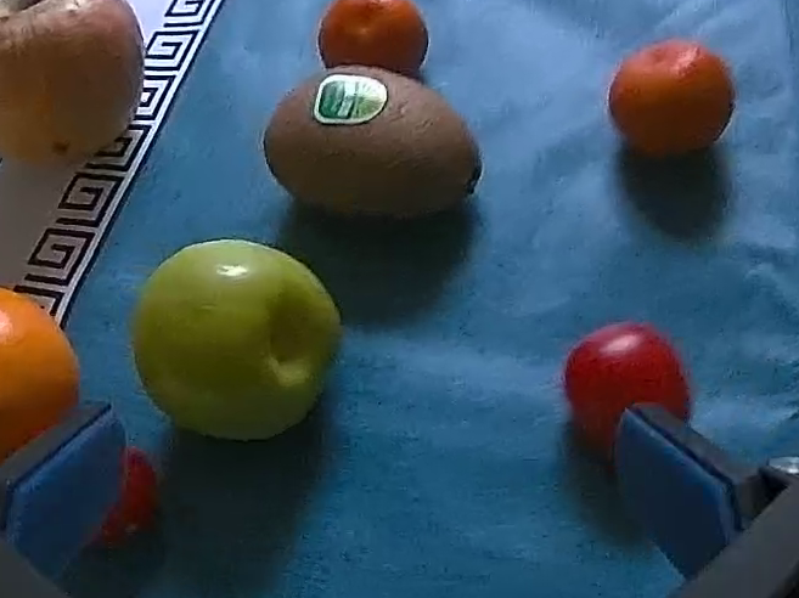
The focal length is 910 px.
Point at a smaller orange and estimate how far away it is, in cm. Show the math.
Location: (369, 27)
Endpoints: (321, 24), (427, 34)
Size in pixels = sqrt((427 - 321)^2 + (34 - 24)^2) = 106 px
True size ≈ 3.6 cm
Distance = focal length * true size / size in pixels = 910 * 3.6 / 106 = 30.9 cm
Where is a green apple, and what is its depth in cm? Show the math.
Location: (234, 328)
Endpoints: (137, 305), (327, 375)
Size in pixels = sqrt((327 - 137)^2 + (375 - 305)^2) = 202 px
True size ≈ 5.2 cm
Distance = focal length * true size / size in pixels = 910 * 5.2 / 202 = 23.4 cm
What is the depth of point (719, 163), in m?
0.268
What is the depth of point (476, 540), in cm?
21.6
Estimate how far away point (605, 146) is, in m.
0.282
